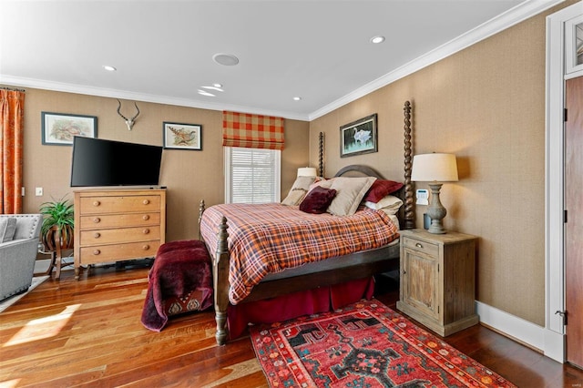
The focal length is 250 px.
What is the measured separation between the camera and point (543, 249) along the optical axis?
182 centimetres

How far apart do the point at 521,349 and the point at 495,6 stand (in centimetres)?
258

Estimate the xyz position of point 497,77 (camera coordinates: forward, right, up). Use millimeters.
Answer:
(2090, 1732, 975)

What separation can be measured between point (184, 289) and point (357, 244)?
1603mm

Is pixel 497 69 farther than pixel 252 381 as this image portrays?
Yes

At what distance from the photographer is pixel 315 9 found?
1941 millimetres

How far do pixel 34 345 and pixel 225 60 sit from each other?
300cm

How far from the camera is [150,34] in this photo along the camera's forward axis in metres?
2.26

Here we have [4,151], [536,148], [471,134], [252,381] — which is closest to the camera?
[252,381]

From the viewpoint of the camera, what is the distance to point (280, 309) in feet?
7.15

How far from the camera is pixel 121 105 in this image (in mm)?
3787

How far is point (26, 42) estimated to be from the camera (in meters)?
2.39

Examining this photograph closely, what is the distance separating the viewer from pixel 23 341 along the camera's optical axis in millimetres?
1901

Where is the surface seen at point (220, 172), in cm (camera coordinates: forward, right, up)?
(442, -125, 38)

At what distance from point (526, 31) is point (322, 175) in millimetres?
3161

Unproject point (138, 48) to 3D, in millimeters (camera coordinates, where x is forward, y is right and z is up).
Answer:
(2506, -1545, 1463)

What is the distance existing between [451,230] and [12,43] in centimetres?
465

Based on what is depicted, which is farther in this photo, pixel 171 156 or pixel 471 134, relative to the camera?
pixel 171 156

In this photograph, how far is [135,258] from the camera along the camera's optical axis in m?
3.37

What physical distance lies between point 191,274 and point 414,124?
283 centimetres

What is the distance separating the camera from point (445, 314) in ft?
6.49

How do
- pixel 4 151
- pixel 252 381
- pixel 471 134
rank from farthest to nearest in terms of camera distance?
1. pixel 4 151
2. pixel 471 134
3. pixel 252 381
